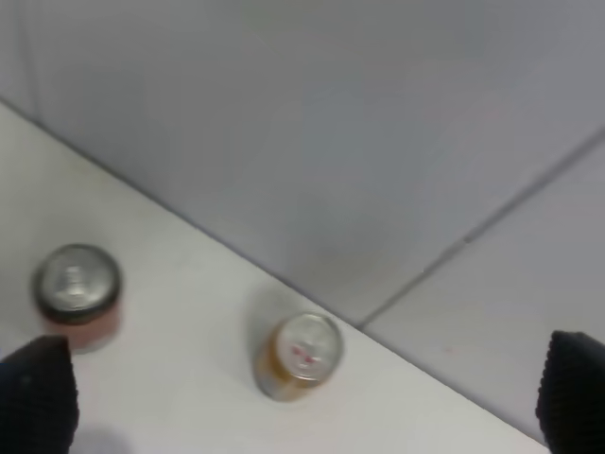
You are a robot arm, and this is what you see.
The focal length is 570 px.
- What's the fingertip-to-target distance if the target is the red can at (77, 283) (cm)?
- 36.4 cm
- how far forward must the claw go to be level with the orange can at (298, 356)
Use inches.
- 11.3 in
